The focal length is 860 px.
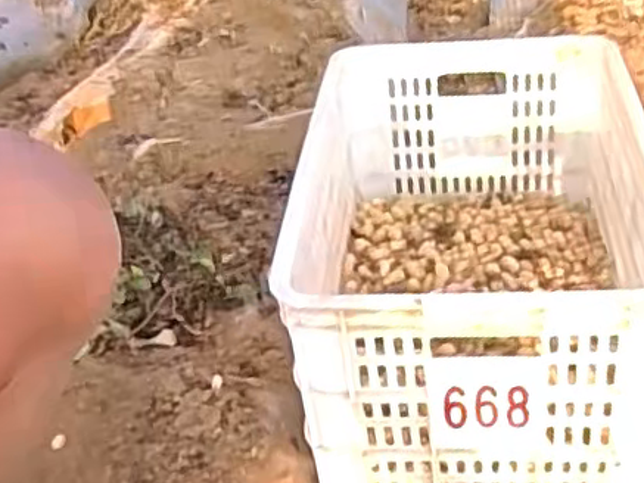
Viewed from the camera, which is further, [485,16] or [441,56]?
[485,16]

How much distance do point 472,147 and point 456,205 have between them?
0.278 feet

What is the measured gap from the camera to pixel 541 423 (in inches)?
30.73

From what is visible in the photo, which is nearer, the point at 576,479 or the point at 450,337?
the point at 450,337

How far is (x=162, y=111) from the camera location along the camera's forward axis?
1608mm

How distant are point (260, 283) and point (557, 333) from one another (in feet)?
1.559

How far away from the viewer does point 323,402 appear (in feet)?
2.609

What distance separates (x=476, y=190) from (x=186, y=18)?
0.962 m

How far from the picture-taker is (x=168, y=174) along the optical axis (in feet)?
4.458

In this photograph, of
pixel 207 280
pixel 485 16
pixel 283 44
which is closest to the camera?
pixel 207 280

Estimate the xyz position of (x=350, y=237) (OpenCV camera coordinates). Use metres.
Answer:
(0.037, -0.005, 1.127)

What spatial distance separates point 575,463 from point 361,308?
27.2 centimetres

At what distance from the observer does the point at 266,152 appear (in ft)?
4.537

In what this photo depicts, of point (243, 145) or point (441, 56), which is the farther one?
point (243, 145)

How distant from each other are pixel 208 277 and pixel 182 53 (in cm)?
84.7

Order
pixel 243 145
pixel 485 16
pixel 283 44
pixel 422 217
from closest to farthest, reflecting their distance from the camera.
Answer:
1. pixel 422 217
2. pixel 243 145
3. pixel 283 44
4. pixel 485 16

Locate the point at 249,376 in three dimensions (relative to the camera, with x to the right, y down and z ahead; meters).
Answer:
(-0.077, 0.145, 0.948)

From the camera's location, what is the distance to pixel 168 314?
102.5cm

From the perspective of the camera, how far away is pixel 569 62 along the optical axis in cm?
111.1

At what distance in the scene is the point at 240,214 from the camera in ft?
4.003

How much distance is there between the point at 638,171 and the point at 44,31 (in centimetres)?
175.7

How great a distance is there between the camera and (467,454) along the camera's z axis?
2.677 ft

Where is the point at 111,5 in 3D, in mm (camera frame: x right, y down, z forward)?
(-604, -680, 2498)
